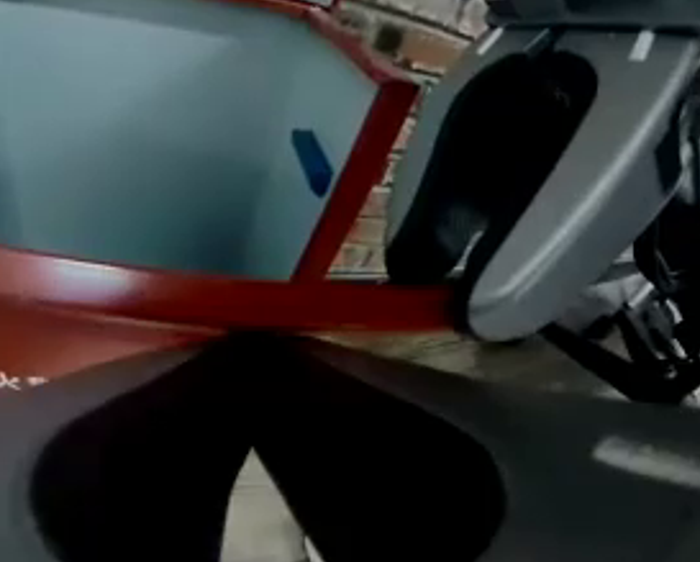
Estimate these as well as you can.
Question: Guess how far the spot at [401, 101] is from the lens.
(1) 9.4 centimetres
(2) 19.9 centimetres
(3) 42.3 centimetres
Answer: (2) 19.9 centimetres

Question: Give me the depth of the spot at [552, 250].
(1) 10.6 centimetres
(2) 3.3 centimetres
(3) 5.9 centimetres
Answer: (1) 10.6 centimetres

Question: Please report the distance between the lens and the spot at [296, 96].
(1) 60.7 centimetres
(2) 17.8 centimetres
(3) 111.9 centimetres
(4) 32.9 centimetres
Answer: (4) 32.9 centimetres

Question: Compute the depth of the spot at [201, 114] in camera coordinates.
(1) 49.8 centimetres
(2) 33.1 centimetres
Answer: (2) 33.1 centimetres

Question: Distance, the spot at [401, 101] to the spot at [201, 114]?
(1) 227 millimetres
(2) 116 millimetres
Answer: (1) 227 millimetres

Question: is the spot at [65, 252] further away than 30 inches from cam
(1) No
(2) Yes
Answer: (1) No

